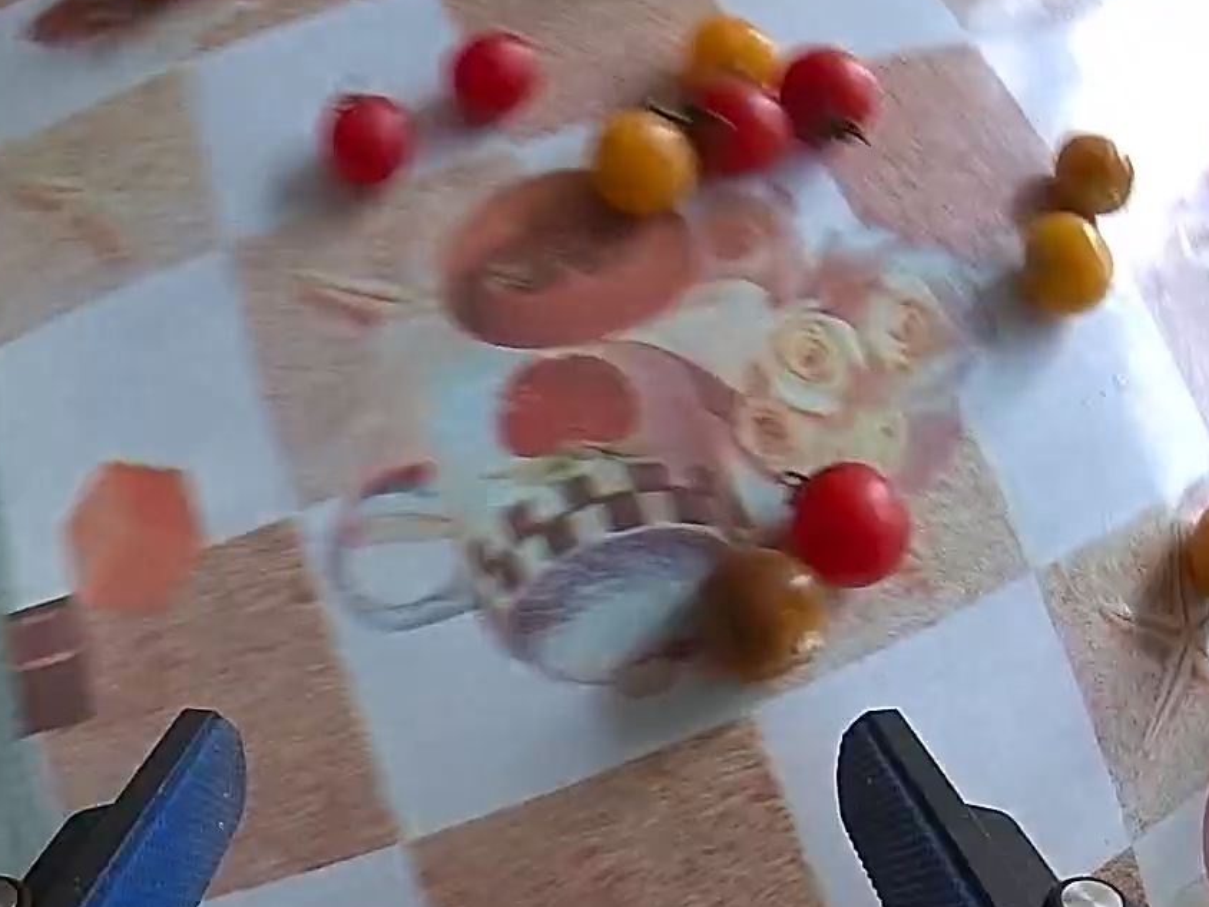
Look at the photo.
- Not the pixel distance, the real one: how far is the red cherry tomato at 847,528 from the yellow tomato at 648,165?
- 79 mm
- Compare the red cherry tomato at 847,528 with the yellow tomato at 648,165: which one is closer to the camera?
- the red cherry tomato
- Could you tell me the width of the yellow tomato at 648,165?
- 21 mm
